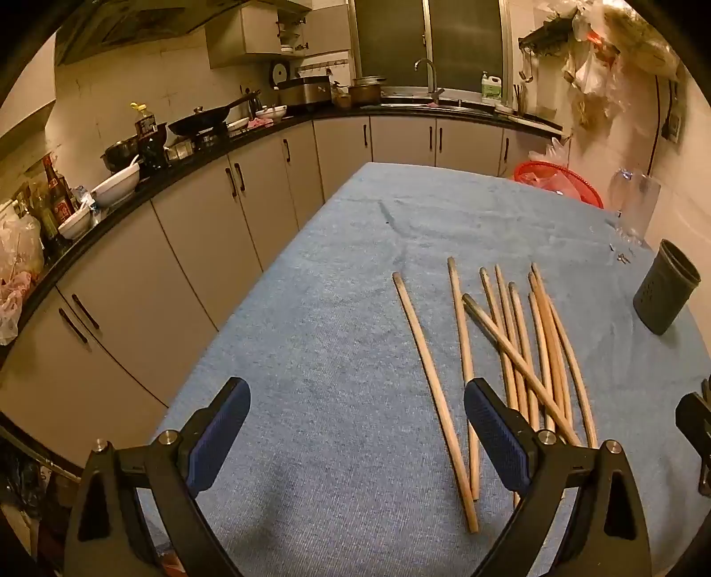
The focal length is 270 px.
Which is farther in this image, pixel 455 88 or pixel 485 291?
pixel 455 88

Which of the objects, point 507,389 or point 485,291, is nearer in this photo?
point 507,389

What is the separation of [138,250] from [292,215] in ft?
2.91

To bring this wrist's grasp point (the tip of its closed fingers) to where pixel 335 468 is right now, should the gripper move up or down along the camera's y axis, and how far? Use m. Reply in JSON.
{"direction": "down", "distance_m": 0.071}

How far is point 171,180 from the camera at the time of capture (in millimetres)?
672

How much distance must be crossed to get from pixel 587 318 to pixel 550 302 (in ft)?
0.16

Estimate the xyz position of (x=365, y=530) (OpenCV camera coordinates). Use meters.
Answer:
(0.006, 0.134, 0.119)

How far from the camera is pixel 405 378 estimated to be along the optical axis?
195 millimetres

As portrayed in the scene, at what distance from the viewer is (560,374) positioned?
173mm

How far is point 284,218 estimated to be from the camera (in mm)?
1326

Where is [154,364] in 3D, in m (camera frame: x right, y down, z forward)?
(-0.688, 0.209, 0.738)

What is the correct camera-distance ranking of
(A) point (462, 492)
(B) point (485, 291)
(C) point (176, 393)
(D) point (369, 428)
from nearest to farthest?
(A) point (462, 492)
(D) point (369, 428)
(B) point (485, 291)
(C) point (176, 393)

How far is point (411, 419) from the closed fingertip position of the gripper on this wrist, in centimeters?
7.3

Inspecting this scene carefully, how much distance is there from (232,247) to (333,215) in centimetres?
82.8

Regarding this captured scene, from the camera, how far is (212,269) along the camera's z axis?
94.9cm

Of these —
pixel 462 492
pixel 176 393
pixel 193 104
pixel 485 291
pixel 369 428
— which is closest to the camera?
pixel 462 492

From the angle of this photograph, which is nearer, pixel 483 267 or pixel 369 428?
pixel 369 428

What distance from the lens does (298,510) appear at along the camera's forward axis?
0.13m

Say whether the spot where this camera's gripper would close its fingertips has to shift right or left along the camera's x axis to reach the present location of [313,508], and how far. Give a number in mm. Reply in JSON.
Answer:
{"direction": "left", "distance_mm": 25}

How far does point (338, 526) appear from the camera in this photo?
0.12 m

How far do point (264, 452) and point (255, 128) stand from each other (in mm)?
1330

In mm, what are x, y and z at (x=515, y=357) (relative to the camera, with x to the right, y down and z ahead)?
(128, 43, 186)

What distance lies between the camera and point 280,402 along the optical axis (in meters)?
0.19

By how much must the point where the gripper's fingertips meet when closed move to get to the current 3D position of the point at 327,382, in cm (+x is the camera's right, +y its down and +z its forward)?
(-2.0, 2.5, 6.7)

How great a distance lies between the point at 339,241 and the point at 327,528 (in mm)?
289

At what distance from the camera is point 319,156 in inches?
57.68

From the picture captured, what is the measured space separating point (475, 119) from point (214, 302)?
1486mm
